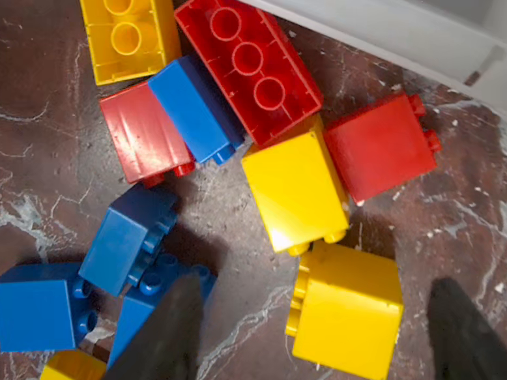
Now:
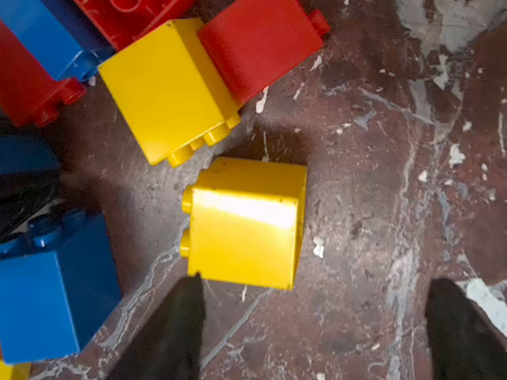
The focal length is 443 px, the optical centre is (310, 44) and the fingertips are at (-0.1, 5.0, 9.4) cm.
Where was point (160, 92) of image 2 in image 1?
[294, 192]
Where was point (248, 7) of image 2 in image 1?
[374, 120]
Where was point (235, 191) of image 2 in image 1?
[348, 289]
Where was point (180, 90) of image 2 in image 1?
[312, 193]
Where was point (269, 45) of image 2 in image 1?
[387, 158]
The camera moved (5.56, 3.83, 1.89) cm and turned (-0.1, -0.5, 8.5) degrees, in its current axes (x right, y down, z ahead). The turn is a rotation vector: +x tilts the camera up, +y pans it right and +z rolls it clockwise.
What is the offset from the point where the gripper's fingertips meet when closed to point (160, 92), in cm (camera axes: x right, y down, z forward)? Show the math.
In image 1: (294, 192)
Lens distortion: small
Without the rotation = (294, 192) rotated by (0.1, 0.5, -8.5) degrees = (320, 192)
Shift in x = 320 - 160 = 160 px
Pixels from centre = 320 - 310 = 10 px
Depth = (focal length × move right - pixels from centre × move ahead) / shift = (443 × 5.56 - 10 × 1.89) / 160 = (2463.08 - 18.9) / 160 = 2444.18 / 160 = 15.3 cm
Right of the camera ≈ -5.1 cm
Down from the camera ≈ 1.5 cm
Offset = (right, down, depth) - fingertips = (-5.1, 1.5, 15.3) - (-0.1, 5.0, 9.4) = (-5.0, -3.5, 5.9) cm
If I closed now, would that point be between the fingertips? no
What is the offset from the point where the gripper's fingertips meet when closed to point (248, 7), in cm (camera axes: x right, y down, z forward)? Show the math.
In image 1: (374, 120)
Lens distortion: small
Without the rotation = (374, 120) rotated by (0.1, 0.5, -8.5) degrees = (388, 109)
Shift in x = 388 - 248 = 140 px
Pixels from centre = 388 - 310 = 78 px
Depth = (focal length × move right - pixels from centre × move ahead) / shift = (443 × 5.56 - 78 × 1.89) / 140 = (2463.08 - 147.42) / 140 = 2315.66 / 140 = 16.5 cm
Right of the camera = (x - centre x) × depth / focal length = (248 - 310) × 16.5 / 443 = -2.3 cm
Down from the camera = (y - centre y) × depth / focal length = (7 - 44) × 16.5 / 443 = -1.4 cm
Offset = (right, down, depth) - fingertips = (-2.3, -1.4, 16.5) - (-0.1, 5.0, 9.4) = (-2.2, -6.4, 7.1) cm
If I closed now, would that point be between the fingertips? no
